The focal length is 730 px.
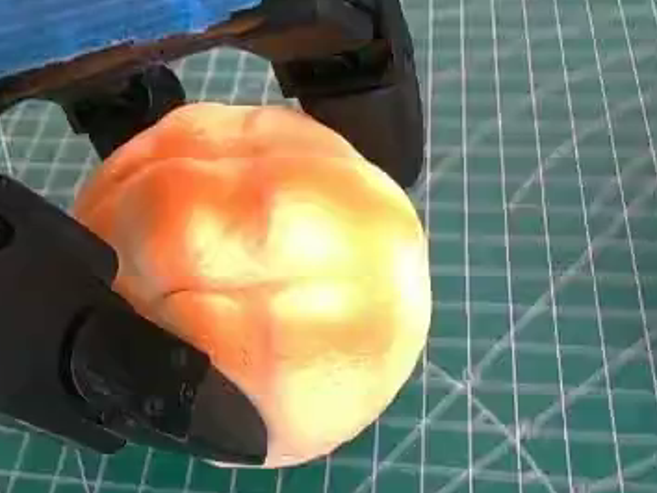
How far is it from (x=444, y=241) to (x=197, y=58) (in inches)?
4.04

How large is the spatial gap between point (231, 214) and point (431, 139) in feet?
0.319

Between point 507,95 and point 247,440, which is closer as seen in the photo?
point 247,440

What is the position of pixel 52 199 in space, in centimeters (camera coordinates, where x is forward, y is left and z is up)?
(19.8, 7.7, 1.3)

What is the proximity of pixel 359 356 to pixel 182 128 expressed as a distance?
49 millimetres

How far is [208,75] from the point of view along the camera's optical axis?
0.225 metres

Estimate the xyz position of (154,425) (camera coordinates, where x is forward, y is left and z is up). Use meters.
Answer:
(0.095, 0.023, -0.023)

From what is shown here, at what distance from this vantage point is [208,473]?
0.153m

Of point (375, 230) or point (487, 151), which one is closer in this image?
point (375, 230)

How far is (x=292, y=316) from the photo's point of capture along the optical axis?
4.70 inches

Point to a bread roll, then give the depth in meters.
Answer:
(266, 275), 0.119 meters

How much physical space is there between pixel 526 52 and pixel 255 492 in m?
0.150

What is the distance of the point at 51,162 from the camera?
0.206 m

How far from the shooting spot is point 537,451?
15.2 centimetres

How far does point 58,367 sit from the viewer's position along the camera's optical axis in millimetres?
85

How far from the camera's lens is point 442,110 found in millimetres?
209

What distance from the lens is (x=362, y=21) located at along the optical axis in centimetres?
12.2

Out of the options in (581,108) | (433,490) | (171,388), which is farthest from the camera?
(581,108)
